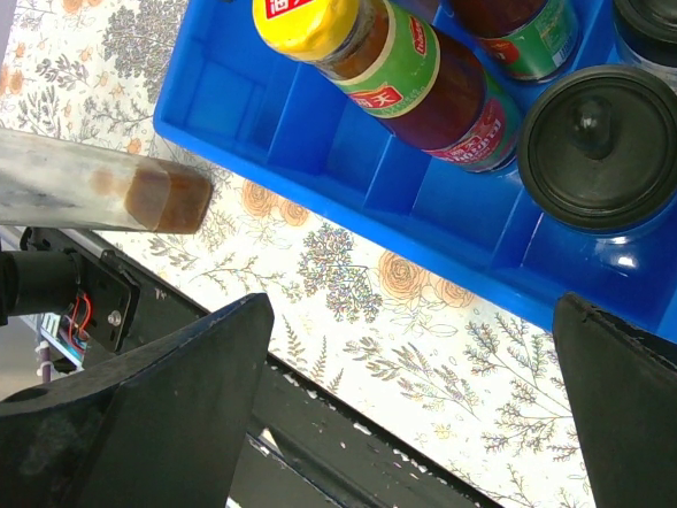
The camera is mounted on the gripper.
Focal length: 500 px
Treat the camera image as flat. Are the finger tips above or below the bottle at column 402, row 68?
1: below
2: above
1
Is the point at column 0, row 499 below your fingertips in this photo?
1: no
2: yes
2
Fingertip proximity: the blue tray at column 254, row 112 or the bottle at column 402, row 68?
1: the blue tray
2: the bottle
2
